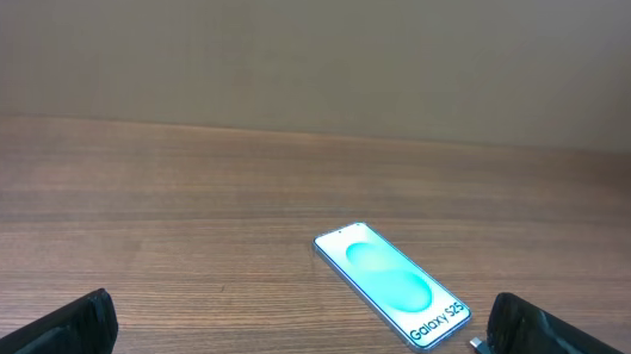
Compare the spot at column 338, row 69 with the spot at column 266, row 184: which one is closer to the camera?
=> The spot at column 266, row 184.
Next: the spot at column 536, row 237 or the spot at column 216, row 134, which is closer to the camera?
=> The spot at column 536, row 237.
Tell me how far into the scene the spot at column 56, row 200 sits, measured from the camera.
=> About 39.4 cm.
What's the camera's distance to the spot at column 360, row 142?
=> About 62.7 cm.
what is distance of the spot at column 327, row 32 to the camera
=> About 55.4 cm.
Tell me how far it is between the spot at column 56, row 200 and the spot at column 266, row 184.
=> About 22.6 cm.
